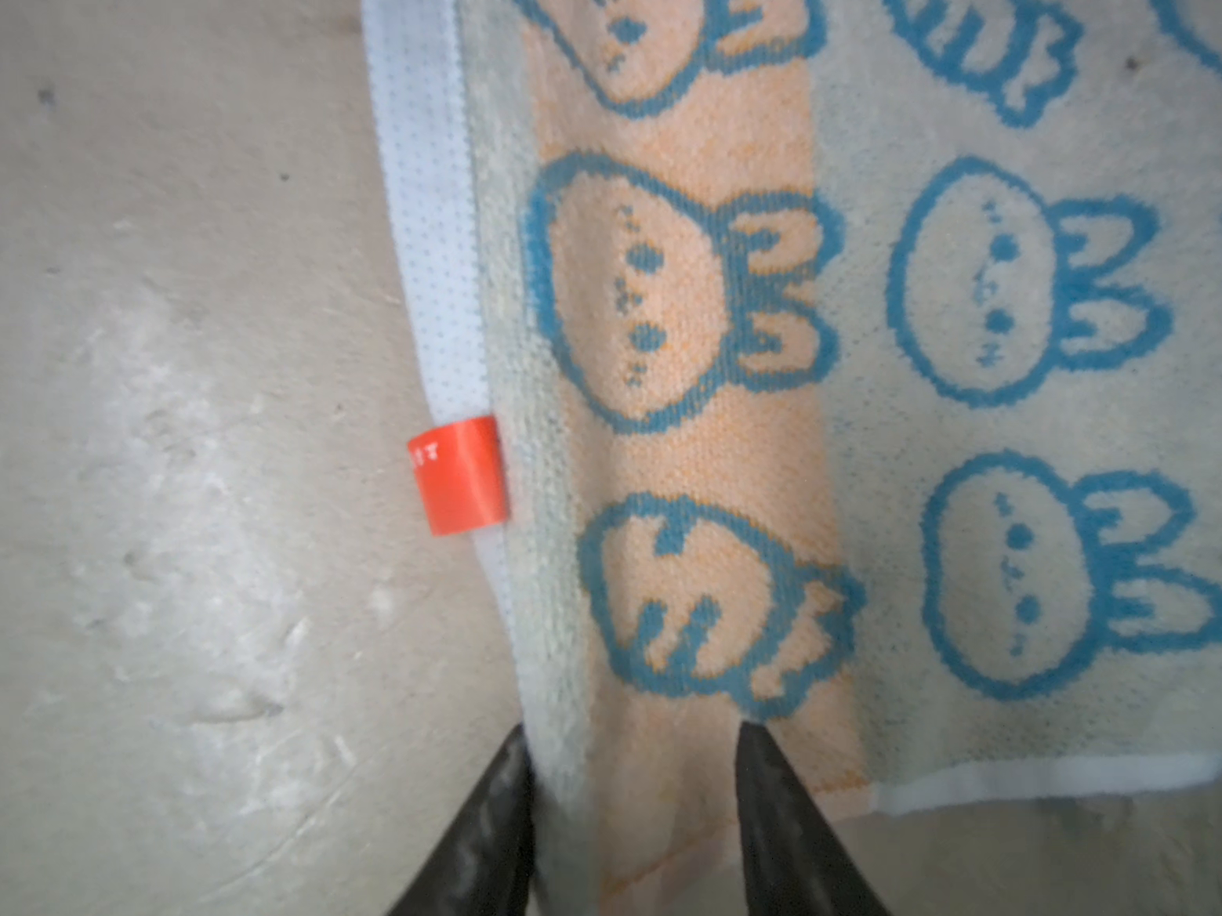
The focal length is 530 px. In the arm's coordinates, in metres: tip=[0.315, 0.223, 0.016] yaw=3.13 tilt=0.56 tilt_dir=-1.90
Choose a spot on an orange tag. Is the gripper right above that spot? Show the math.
Orange tag: at (458, 455)
Where the gripper would land: (628, 747)
Error right in the picture ≈ -0.031 m
Error up in the picture ≈ 0.052 m
Picture right, in the arm's axes = (cos(yaw), sin(yaw)) = (cos(3.13), sin(3.13)) = (-1.000, 0.012)
Picture up, in the arm's axes = (-sin(yaw), cos(yaw)) = (-0.012, -1.000)
Move = error right · picture right + error up · picture up = -0.031 · (-1.000, 0.012) + 0.052 · (-0.012, -1.000) = (0.030, -0.052) m
New position = tip + move = (0.315, 0.223) + (0.030, -0.052) = (0.345, 0.171) m
Length of the move = √(0.030² + (-0.052)²) = 0.060 m
Lined up (within 0.02 m)? 0.060 ≥ 0.02, so no
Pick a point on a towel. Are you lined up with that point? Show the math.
Towel: at (912, 305)
Where the gripper would land: (628, 747)
Error right in the picture ≈ 0.063 m
Error up in the picture ≈ 0.084 m
Picture right, in the arm's axes = (cos(yaw), sin(yaw)) = (cos(3.13), sin(3.13)) = (-1.000, 0.012)
Picture up, in the arm's axes = (-sin(yaw), cos(yaw)) = (-0.012, -1.000)
Move = error right · picture right + error up · picture up = 0.063 · (-1.000, 0.012) + 0.084 · (-0.012, -1.000) = (-0.064, -0.083) m
New position = tip + move = (0.315, 0.223) + (-0.064, -0.083) = (0.251, 0.140) m
Length of the move = √((-0.064)² + (-0.083)²) = 0.105 m
Lined up (within 0.02 m)? 0.105 ≥ 0.02, so no
